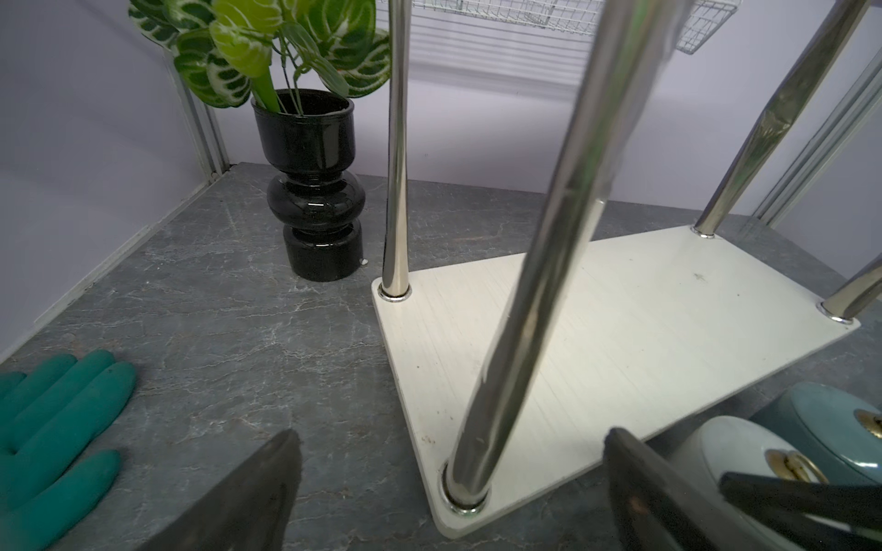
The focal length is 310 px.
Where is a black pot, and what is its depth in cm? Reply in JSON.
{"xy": [313, 198], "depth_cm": 32.1}
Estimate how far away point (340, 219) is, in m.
0.335
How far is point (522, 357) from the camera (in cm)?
9.9
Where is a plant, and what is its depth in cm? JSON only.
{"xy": [222, 37], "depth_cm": 16.1}
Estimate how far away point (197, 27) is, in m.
0.184
